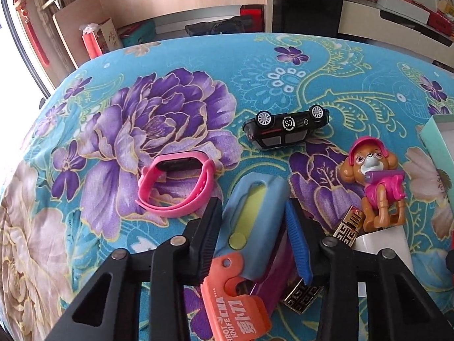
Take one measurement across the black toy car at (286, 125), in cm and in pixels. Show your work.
Real size ≈ 2.5 cm
Endpoints: (285, 113), (288, 145)
Size in pixels = √((288 − 285)² + (145 − 113)²) = 32 px
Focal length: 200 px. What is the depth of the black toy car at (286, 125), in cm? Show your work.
Distance = focal length × real size / size in pixels = 200 × 2.5 / 32 = 15.6 cm
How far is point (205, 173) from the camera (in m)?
0.14
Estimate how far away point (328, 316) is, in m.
0.04
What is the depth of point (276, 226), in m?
0.12
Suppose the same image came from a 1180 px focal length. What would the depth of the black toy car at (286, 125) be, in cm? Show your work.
Distance = focal length × real size / size in pixels = 1180 × 2.5 / 32 = 92.2 cm
